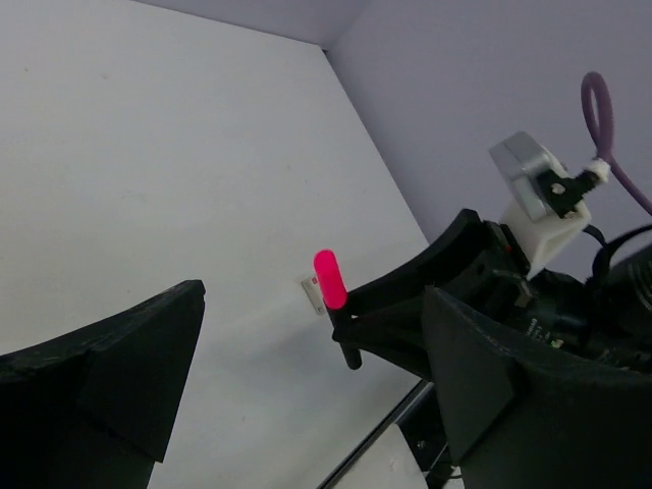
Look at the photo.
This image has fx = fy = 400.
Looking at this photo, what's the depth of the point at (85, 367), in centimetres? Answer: 7.7 centimetres.
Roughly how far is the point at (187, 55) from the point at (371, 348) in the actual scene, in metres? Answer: 0.542 metres.
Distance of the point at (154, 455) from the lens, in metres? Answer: 0.110 metres.
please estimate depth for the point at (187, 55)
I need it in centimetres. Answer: 60.3 centimetres.
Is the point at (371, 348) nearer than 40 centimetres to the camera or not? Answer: Yes.
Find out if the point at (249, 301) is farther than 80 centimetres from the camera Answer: No.
